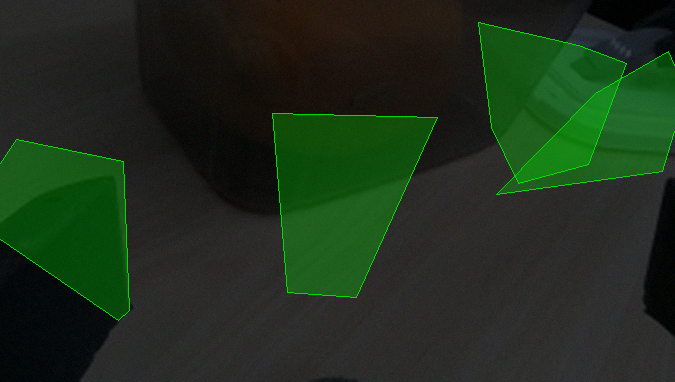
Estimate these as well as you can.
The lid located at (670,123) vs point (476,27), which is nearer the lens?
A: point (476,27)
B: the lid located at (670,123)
A
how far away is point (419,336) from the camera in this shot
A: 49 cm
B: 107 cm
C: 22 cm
C
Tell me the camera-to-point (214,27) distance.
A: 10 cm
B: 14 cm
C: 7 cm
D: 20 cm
D
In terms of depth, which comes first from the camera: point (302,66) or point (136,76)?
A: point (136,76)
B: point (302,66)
B
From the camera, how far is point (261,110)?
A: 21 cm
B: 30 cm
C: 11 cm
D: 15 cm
A
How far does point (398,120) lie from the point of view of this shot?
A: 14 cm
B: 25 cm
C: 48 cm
B
